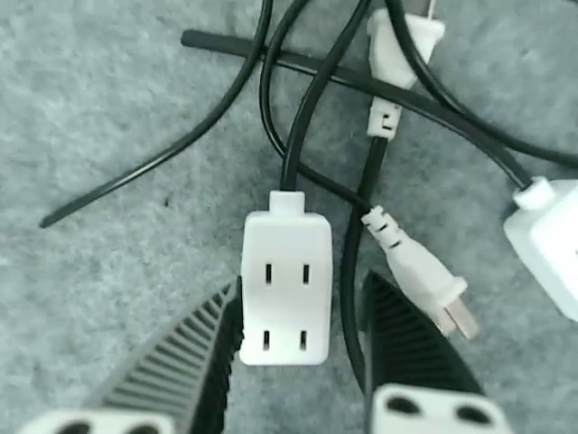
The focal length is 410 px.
between the white two-socket outlet seen at (286,289) and the spot at (116,217) which is further from camera The spot at (116,217).
How far do you reckon the loose white plug seen at (424,285) is from the spot at (116,217)? 10.7 centimeters.
i need the depth for the loose white plug seen at (424,285) 13.6 centimeters.
Camera-to-spot at (507,118) range? 13.4 centimeters.
Which is closest to the camera between the spot at (377,220) and the spot at (282,419)? The spot at (377,220).
